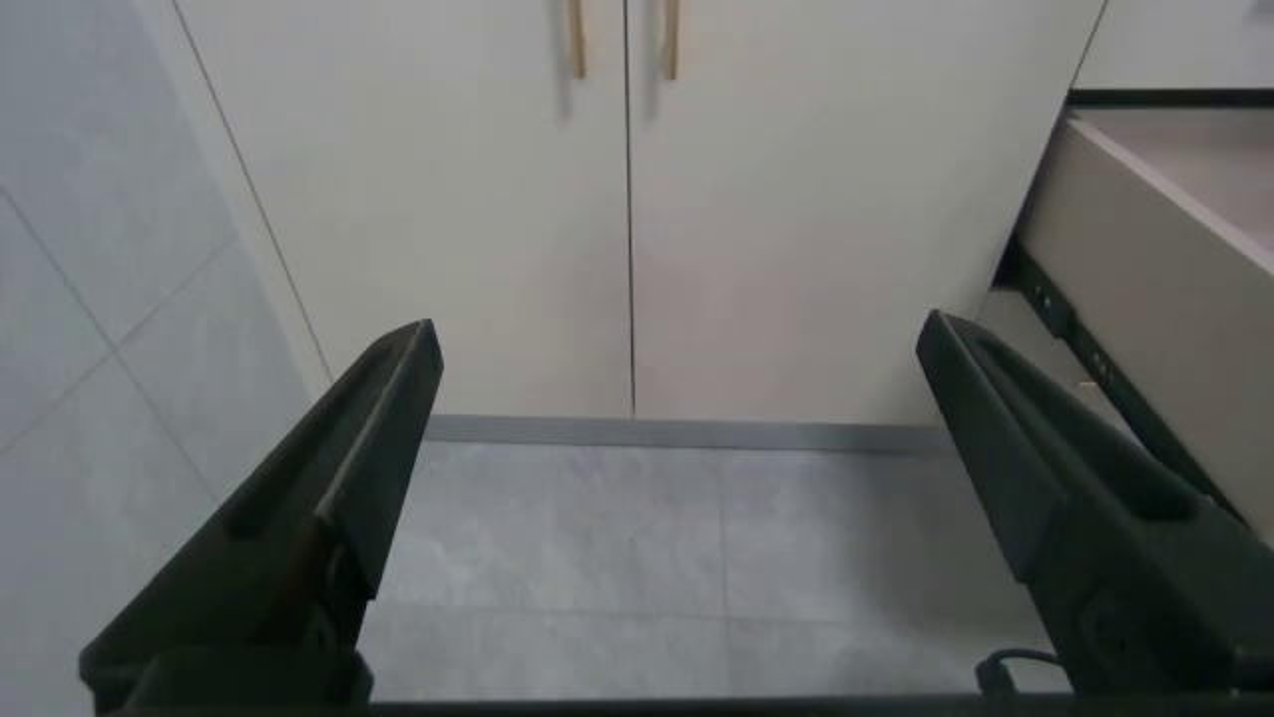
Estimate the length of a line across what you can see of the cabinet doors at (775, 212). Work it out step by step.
Real size ≈ 41.2 cm
Edge pixels: (630, 212), (1016, 212)
Size in pixels = 1016 − 630 = 386 px
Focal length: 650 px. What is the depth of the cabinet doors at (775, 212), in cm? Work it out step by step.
Depth = focal length × real size / size in pixels = 650 × 41.2 / 386 = 69.4 cm
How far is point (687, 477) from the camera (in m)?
1.01
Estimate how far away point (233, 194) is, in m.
0.72
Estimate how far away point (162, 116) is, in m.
0.62
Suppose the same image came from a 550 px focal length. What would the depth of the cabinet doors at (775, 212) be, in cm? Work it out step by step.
Depth = focal length × real size / size in pixels = 550 × 41.2 / 386 = 58.7 cm
